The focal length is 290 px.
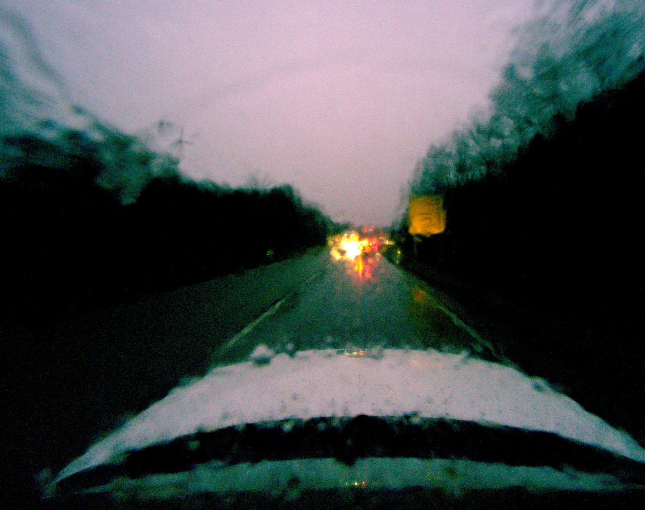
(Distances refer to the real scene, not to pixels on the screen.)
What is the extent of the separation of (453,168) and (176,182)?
17.4 meters

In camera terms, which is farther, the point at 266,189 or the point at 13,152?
the point at 266,189

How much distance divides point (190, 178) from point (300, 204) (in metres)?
33.5

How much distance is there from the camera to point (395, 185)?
1899cm

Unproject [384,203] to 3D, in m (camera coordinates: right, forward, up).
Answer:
(4.30, 19.44, 3.48)

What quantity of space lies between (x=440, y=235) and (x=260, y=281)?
502 inches

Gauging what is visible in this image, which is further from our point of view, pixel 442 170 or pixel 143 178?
pixel 442 170

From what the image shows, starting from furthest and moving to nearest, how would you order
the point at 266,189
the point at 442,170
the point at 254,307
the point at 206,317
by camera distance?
the point at 266,189, the point at 442,170, the point at 254,307, the point at 206,317

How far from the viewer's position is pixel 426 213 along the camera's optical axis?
18.8m

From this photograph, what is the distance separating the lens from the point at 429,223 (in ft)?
61.7

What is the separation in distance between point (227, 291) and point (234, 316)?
3570 mm

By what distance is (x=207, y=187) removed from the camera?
895 inches

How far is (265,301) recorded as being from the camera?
7.74 meters

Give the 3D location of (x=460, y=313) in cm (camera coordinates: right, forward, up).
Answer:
(293, 596, -120)

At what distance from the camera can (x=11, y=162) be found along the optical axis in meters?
11.0

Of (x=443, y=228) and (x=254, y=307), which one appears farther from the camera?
(x=443, y=228)

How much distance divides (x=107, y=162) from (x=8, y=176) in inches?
171

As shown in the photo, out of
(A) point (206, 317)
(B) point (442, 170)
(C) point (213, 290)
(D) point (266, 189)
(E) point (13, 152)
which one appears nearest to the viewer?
(A) point (206, 317)

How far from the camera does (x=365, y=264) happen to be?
2879 cm

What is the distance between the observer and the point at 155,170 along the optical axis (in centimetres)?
1742

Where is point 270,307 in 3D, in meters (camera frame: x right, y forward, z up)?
(-1.12, 6.88, -1.14)

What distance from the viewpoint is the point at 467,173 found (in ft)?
58.2

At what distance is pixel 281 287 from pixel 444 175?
14.2 m
